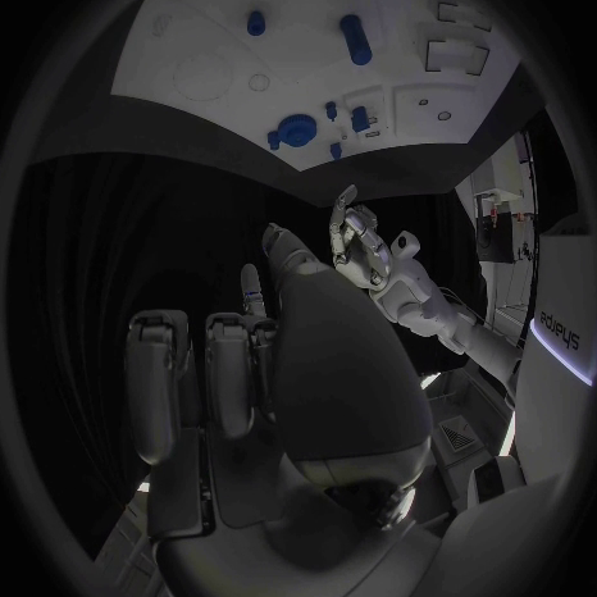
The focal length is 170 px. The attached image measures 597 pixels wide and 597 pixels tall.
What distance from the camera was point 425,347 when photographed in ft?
3.372

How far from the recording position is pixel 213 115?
0.161 metres

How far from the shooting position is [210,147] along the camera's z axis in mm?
232

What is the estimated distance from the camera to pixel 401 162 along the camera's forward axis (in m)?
0.332

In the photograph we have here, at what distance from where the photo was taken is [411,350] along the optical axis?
1.042 m

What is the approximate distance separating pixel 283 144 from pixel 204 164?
167 mm

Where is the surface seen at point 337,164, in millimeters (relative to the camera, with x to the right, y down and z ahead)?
(99, -268, 373)

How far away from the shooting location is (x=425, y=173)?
0.371m

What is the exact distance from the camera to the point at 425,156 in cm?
28.3

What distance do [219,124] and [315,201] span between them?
1.955 feet

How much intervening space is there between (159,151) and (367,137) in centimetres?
35.8

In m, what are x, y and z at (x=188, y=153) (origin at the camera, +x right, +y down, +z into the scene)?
(-0.193, -0.206, 0.223)

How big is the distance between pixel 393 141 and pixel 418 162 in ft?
0.442

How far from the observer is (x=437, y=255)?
3.281 feet

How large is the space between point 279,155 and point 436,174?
45.5 cm

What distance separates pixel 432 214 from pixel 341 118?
1184mm

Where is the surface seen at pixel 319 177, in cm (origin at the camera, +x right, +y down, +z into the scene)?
(6.3, -28.5, 45.5)

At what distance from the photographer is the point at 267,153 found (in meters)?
0.296
